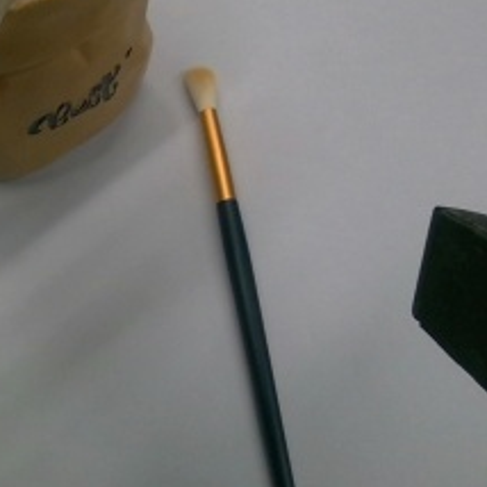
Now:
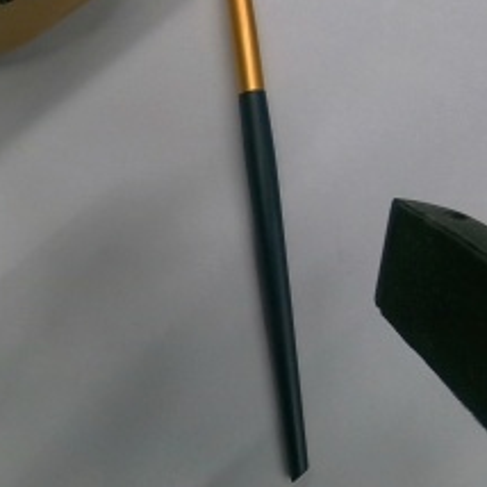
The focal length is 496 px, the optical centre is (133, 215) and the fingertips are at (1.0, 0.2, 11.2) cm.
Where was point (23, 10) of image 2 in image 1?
[47, 140]
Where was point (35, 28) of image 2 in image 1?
[53, 154]
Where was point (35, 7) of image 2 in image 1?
[55, 138]
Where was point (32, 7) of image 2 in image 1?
[53, 138]
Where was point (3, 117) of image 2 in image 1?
[23, 224]
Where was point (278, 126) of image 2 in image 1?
[250, 228]
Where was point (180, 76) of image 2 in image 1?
[168, 190]
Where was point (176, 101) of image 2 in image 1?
[165, 209]
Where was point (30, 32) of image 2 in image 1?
[50, 158]
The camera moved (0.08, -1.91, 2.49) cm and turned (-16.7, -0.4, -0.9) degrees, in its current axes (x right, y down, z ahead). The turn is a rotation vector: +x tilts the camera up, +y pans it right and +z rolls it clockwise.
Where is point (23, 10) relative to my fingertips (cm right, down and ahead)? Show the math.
Match in image 1: (47, 140)
Lens distortion: small
With the camera's turn undone = (47, 140) rotated by (16.7, 0.4, 0.9) degrees = (45, -21)
Shift in y = -21 - 10 = -31 px
Pixels from centre = -21 - 215 = -236 px
Depth = (focal length * move down - pixels from centre * move ahead) / shift = (496 * (-1.91) - (-236) * 2.49) / (-31) = (-947.36 - (-587.64)) / (-31) = -359.72 / (-31) = 11.6 cm
Right of the camera = (x - centre x) * depth / focal length = (23 - 133) * 11.6 / 496 = -2.6 cm
Down from the camera = (y - centre y) * depth / focal length = (10 - 215) * 11.6 / 496 = -4.8 cm
From the fingertips = (right, down, depth) - fingertips = (-2.6, -4.8, 11.6) - (1.0, 0.2, 11.2) = (-3.6, -5.0, 0.4) cm
Is that point where the fingertips would close? no
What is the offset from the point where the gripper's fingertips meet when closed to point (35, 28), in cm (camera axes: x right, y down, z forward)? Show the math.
Match in image 1: (53, 154)
Lens distortion: small
With the camera's turn undone = (53, 154) rotated by (16.7, 0.4, 0.9) degrees = (52, -4)
Shift in y = -4 - 28 = -32 px
Pixels from centre = -4 - 215 = -219 px
Depth = (focal length * move down - pixels from centre * move ahead) / shift = (496 * (-1.91) - (-219) * 2.49) / (-32) = (-947.36 - (-545.31)) / (-32) = -402.05 / (-32) = 12.6 cm
Right of the camera = (x - centre x) * depth / focal length = (35 - 133) * 12.6 / 496 = -2.5 cm
Down from the camera = (y - centre y) * depth / focal length = (28 - 215) * 12.6 / 496 = -4.8 cm
From the fingertips = (right, down, depth) - fingertips = (-2.5, -4.8, 12.6) - (1.0, 0.2, 11.2) = (-3.5, -5.0, 1.4) cm
Is that point where the fingertips would close? no
